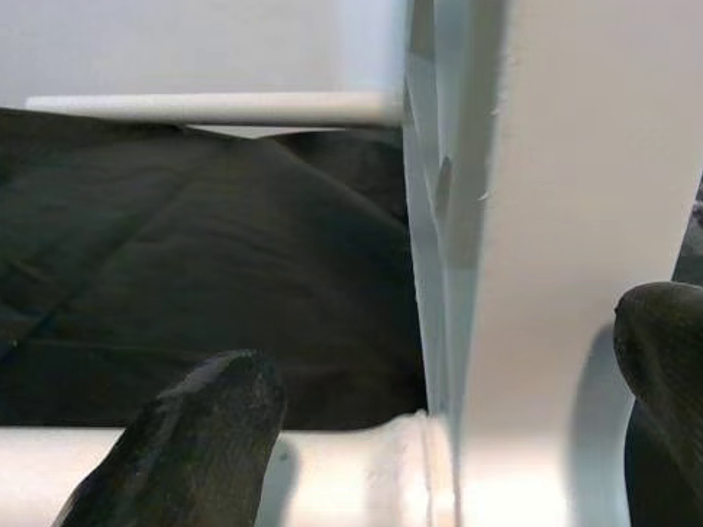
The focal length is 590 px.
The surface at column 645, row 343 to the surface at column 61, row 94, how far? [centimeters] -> I'd say 58.9 cm.
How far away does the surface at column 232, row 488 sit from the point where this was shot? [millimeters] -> Somewhere near 79 mm.
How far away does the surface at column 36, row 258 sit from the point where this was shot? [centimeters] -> 31.5 cm.
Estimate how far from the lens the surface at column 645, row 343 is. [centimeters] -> Its depth is about 8.8 cm.
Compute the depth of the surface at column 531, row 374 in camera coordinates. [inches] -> About 4.3 in from the camera.
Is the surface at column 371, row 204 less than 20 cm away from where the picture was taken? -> No
